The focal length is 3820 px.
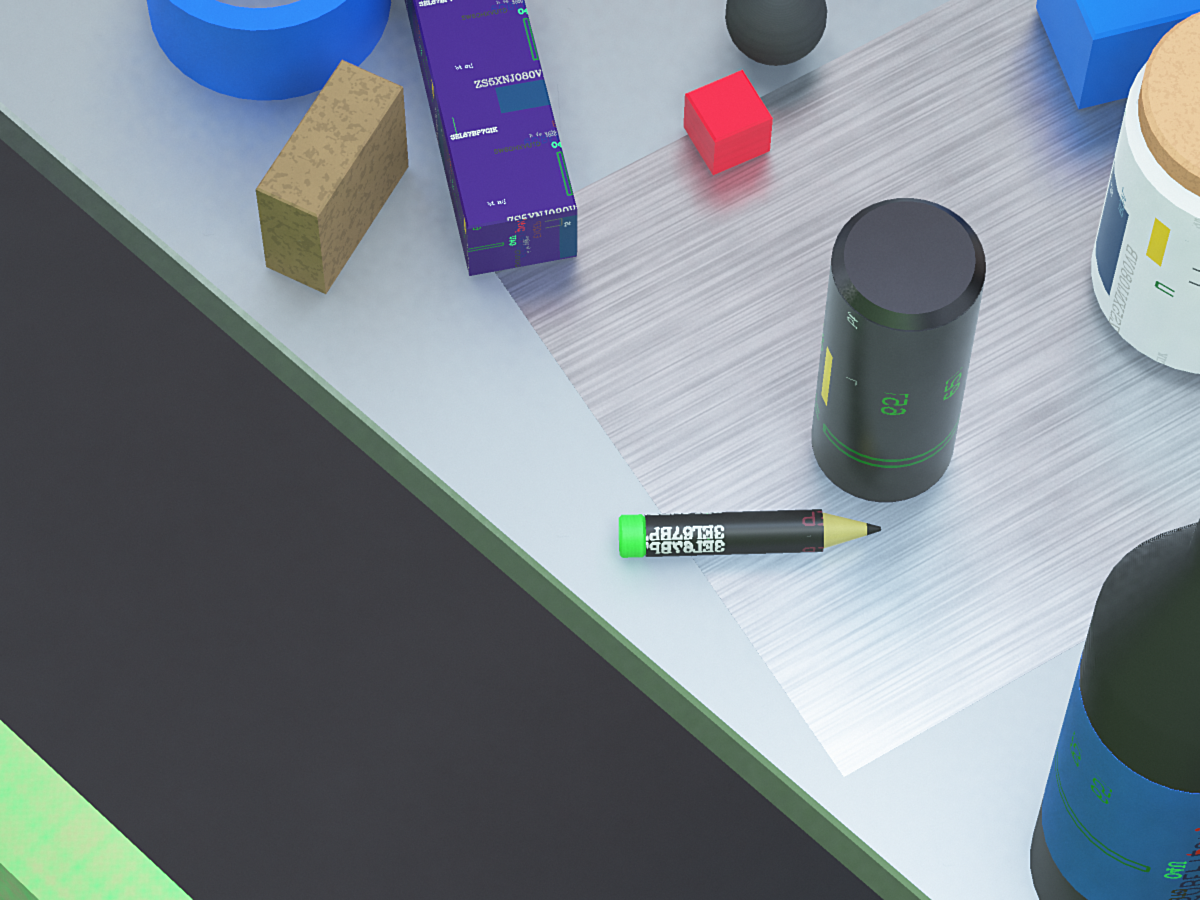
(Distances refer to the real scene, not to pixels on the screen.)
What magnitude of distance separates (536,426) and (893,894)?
22.1cm

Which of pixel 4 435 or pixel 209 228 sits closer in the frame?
pixel 209 228

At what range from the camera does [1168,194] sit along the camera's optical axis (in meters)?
1.35

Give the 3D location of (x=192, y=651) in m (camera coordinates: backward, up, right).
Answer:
(-2.369, -0.125, -0.253)

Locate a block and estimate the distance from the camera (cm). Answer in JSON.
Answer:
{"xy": [727, 122], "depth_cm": 146.1}

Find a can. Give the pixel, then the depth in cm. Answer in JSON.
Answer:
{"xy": [896, 348], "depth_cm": 130.8}

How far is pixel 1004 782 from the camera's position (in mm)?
1359

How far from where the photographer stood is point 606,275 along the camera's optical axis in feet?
4.78

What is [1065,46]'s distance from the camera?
1.49 meters

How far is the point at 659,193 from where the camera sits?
1.48 meters

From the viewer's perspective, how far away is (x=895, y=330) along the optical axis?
1.30 metres

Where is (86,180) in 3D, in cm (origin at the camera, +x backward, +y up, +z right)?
(-147.8, 10.4, -19.9)

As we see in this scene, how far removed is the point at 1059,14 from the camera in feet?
4.88

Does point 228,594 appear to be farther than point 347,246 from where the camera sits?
Yes

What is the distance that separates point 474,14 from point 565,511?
203 millimetres

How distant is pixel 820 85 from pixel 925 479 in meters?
0.19

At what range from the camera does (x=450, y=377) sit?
4.711 ft

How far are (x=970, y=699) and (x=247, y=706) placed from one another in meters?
1.04

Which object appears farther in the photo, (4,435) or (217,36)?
(4,435)
